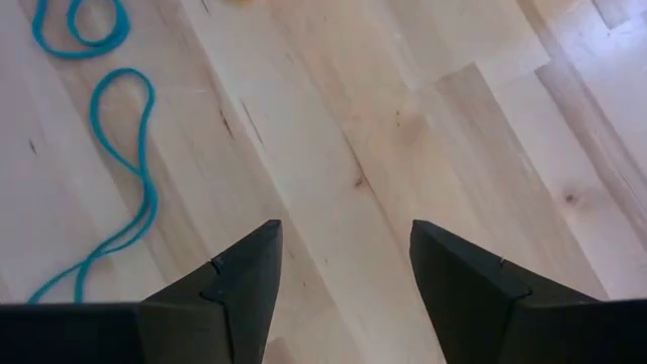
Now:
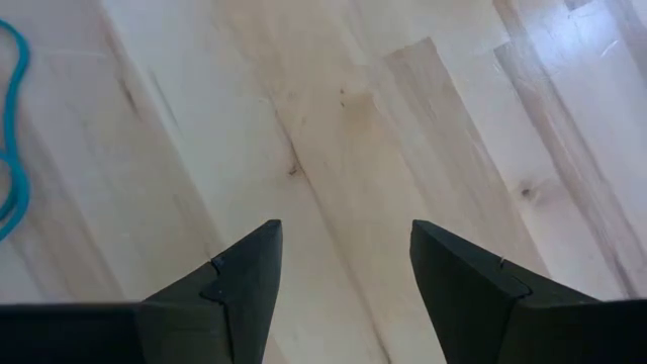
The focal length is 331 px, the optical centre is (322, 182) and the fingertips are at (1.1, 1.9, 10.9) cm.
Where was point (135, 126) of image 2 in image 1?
[230, 147]
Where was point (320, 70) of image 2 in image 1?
[379, 95]
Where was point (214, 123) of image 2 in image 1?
[293, 143]
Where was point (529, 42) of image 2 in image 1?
[568, 61]
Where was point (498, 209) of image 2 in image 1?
[543, 215]
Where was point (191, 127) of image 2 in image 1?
[275, 147]
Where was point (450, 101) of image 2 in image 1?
[495, 118]
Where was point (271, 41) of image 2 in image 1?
[337, 73]
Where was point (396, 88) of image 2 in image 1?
[446, 108]
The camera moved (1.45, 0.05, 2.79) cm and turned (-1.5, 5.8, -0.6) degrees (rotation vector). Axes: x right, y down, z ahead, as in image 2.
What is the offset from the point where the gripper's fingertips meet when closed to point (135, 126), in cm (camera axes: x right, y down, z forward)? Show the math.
Match in image 1: (230, 147)
Lens distortion: small
Without the rotation = (230, 147) rotated by (1.5, -5.8, 0.6) degrees = (193, 136)
Disparity in x = 193 - 135 = 58 px
Pixels from centre = 193 - 322 = -129 px
Depth = (focal length · move right - pixels from centre · move ahead) / disparity = (331 · 1.45 - (-129) · 2.79) / 58 = (479.95 - (-359.91)) / 58 = 839.86 / 58 = 14.5 cm
Right of the camera = (x - centre x) · depth / focal length = (135 - 322) · 14.5 / 331 = -8.2 cm
Down from the camera = (y - centre y) · depth / focal length = (126 - 182) · 14.5 / 331 = -2.5 cm
From the fingertips = (right, down, depth) - fingertips = (-8.2, -2.5, 14.5) - (1.1, 1.9, 10.9) = (-9.3, -4.4, 3.6) cm
Between the fingers? no
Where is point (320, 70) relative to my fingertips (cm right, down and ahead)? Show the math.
Match in image 1: (379, 95)
Lens distortion: small
Without the rotation = (379, 95) rotated by (1.5, -5.8, 0.6) degrees = (346, 87)
Disparity in x = 346 - 320 = 26 px
Pixels from centre = 346 - 322 = 24 px
Depth = (focal length · move right - pixels from centre · move ahead) / disparity = (331 · 1.45 - 24 · 2.79) / 26 = (479.95 - 66.96) / 26 = 412.99 / 26 = 15.9 cm
Right of the camera = (x - centre x) · depth / focal length = (320 - 322) · 15.9 / 331 = -0.1 cm
Down from the camera = (y - centre y) · depth / focal length = (70 - 182) · 15.9 / 331 = -5.4 cm
From the fingertips = (right, down, depth) - fingertips = (-0.1, -5.4, 15.9) - (1.1, 1.9, 10.9) = (-1.2, -7.3, 5.0) cm
Between the fingers? no
